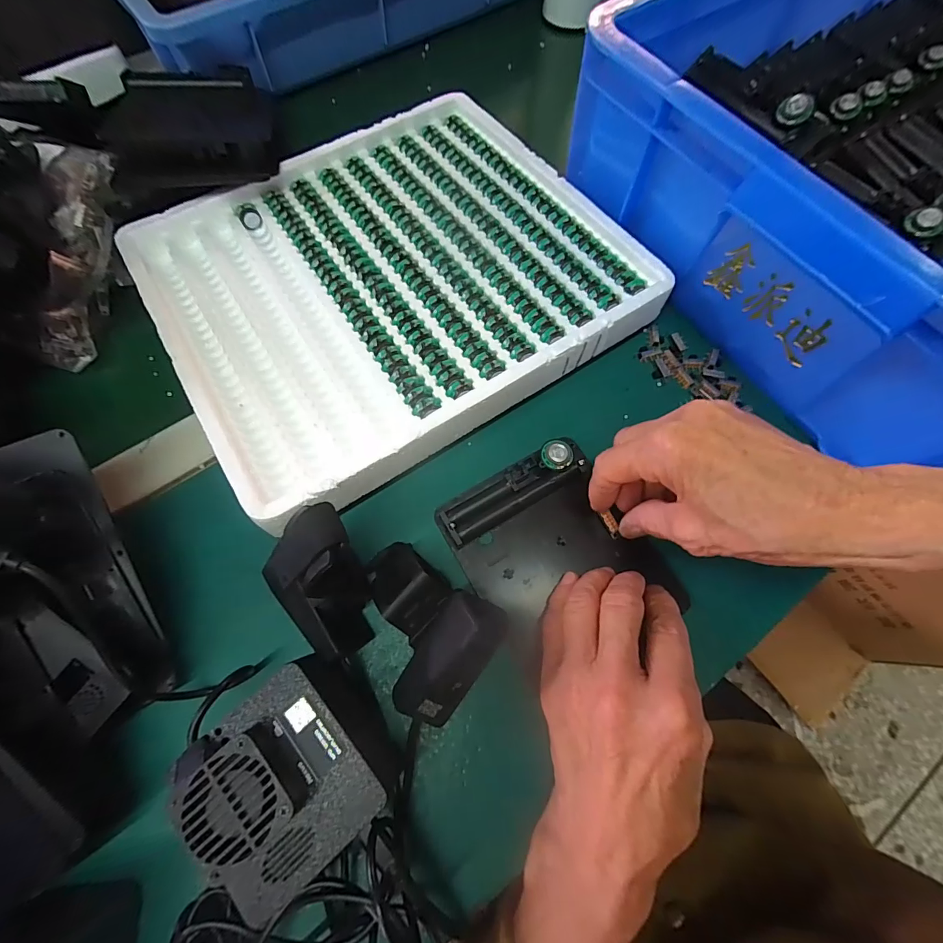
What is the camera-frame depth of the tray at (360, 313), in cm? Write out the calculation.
Opposite edges: (215, 457), (652, 252)
Actual size across the view ≈ 36.5 cm
Size in pixels = sqrt((652 - 215)^2 + (457 - 252)^2) = 483 px
Focal length ≈ 410 px
Distance from the camera = focal length * actual size / size in pixels = 410 * 36.5 / 483 = 31.0 cm
